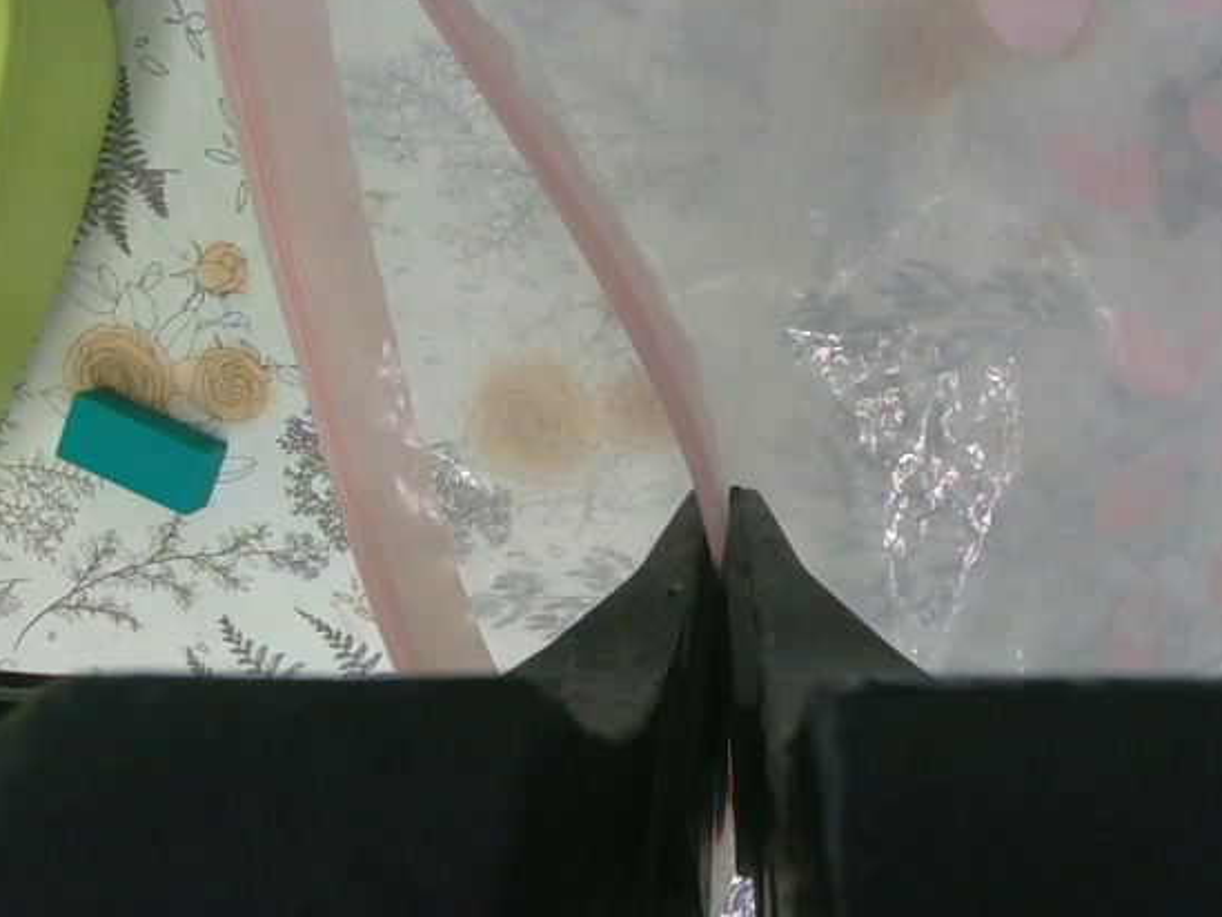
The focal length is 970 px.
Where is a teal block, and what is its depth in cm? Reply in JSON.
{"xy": [127, 444], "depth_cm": 32.4}
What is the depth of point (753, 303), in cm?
31.5
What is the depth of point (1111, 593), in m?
0.33
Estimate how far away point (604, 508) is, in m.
0.33
